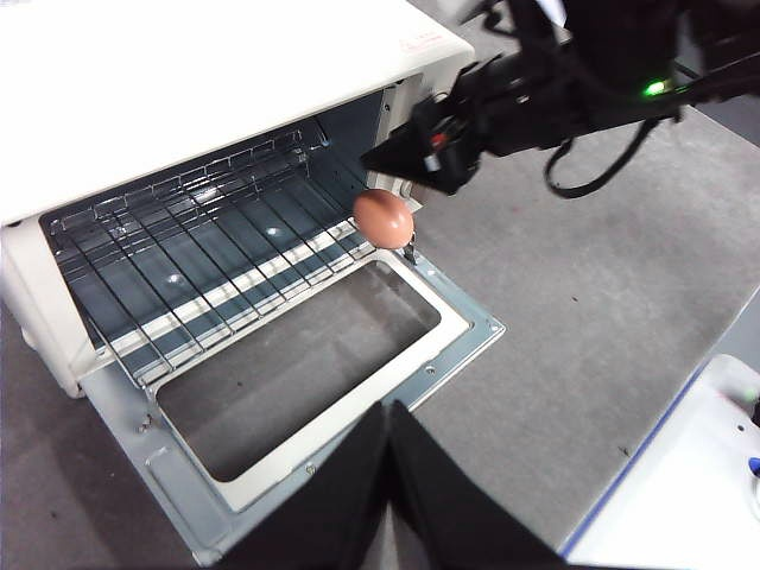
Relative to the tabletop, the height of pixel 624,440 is 0.0 cm.
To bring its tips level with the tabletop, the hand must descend 29.3 cm.
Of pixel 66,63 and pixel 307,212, pixel 66,63 is higher.
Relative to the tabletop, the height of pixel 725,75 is 29.3 cm.
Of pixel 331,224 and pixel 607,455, pixel 607,455 is lower.
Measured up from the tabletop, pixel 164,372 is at 4.1 cm.
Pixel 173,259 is 4.0 cm above the tabletop.
